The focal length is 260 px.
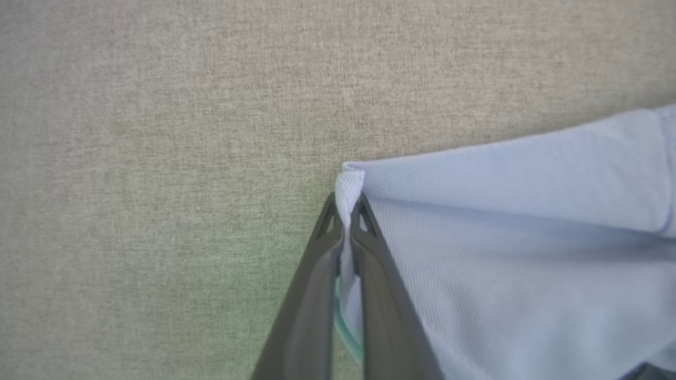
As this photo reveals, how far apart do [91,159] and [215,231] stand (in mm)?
67

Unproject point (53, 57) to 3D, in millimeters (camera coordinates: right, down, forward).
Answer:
(-137, -59, 116)

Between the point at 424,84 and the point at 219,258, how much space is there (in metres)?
0.111

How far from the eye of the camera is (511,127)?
101 millimetres

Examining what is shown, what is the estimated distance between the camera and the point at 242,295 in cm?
10.8

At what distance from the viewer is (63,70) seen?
0.115m

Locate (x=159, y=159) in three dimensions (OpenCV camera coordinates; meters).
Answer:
(-0.076, -0.009, 0.109)

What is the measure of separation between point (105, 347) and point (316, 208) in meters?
0.119

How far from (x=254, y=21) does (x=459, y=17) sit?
0.279 ft

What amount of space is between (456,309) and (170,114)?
14.6 cm

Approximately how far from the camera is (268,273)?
107mm

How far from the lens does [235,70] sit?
0.355 feet

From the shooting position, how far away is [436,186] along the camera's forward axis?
10.4 centimetres

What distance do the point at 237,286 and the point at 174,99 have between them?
8.5 centimetres

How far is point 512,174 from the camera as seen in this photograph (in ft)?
0.338

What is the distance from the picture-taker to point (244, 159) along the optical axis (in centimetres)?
10.7

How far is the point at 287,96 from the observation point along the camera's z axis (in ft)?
0.349

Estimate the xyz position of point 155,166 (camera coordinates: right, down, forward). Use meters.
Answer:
(-0.078, -0.006, 0.109)
